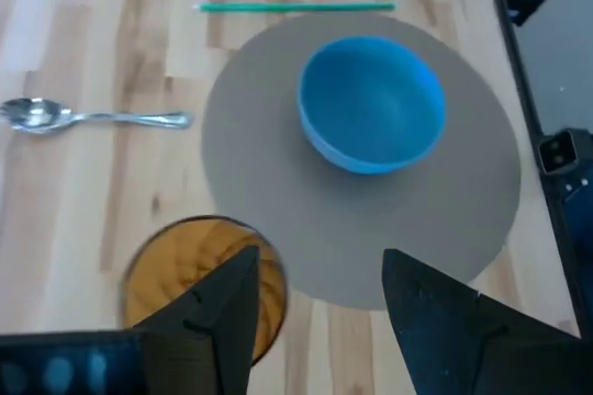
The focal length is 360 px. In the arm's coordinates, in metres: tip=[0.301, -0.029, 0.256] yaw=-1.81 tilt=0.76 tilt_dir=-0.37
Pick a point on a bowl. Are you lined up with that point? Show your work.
Bowl: at (370, 98)
Going straight down, the gripper lands at: (289, 304)
Error right in the picture ≈ 0.106 m
Error up in the picture ≈ 0.248 m
Picture right, in the arm's axes = (cos(yaw), sin(yaw)) = (cos(-1.81), sin(-1.81)) = (-0.237, -0.972)
Picture up, in the arm's axes = (-sin(yaw), cos(yaw)) = (0.972, -0.237)
Move = error right · picture right + error up · picture up = 0.106 · (-0.237, -0.972) + 0.248 · (0.972, -0.237) = (0.216, -0.162) m
Target = tip + move = (0.301, -0.029) + (0.216, -0.162) = (0.517, -0.191) m
Length of the move = √(0.216² + (-0.162)²) = 0.270 m
Lined up (within 0.02 m)? 0.270 ≥ 0.02, so no
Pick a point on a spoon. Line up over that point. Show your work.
Spoon: at (35, 115)
Going straight down, the gripper lands at: (289, 304)
Error right in the picture ≈ -0.246 m
Error up in the picture ≈ 0.192 m
Picture right, in the arm's axes = (cos(yaw), sin(yaw)) = (cos(-1.81), sin(-1.81)) = (-0.237, -0.972)
Picture up, in the arm's axes = (-sin(yaw), cos(yaw)) = (0.972, -0.237)
Move = error right · picture right + error up · picture up = -0.246 · (-0.237, -0.972) + 0.192 · (0.972, -0.237) = (0.245, 0.194) m
Target = tip + move = (0.301, -0.029) + (0.245, 0.194) = (0.546, 0.165) m
Length of the move = √(0.245² + 0.194²) = 0.313 m
Lined up before the move (within 0.02 m)? 0.313 ≥ 0.02, so no
